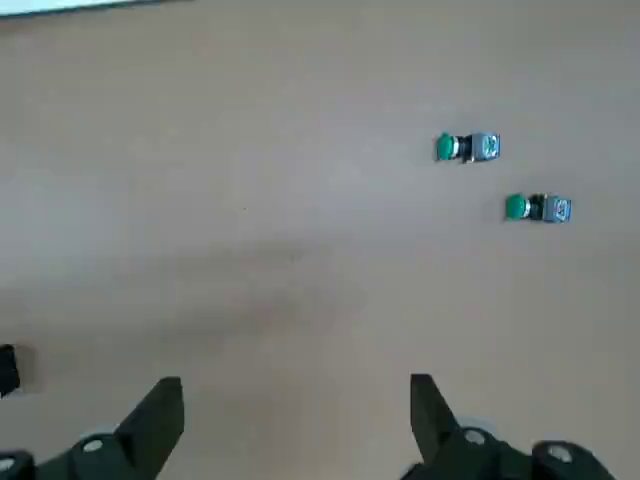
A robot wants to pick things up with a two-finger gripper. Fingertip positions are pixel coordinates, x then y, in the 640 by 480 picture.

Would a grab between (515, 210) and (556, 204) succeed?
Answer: No

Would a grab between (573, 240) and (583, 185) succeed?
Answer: No

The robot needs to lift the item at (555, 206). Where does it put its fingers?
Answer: [[532, 227], [539, 186]]

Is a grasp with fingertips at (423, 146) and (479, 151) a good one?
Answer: No

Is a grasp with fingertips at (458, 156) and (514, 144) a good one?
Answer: No

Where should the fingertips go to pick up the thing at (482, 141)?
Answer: [[464, 169], [467, 128]]

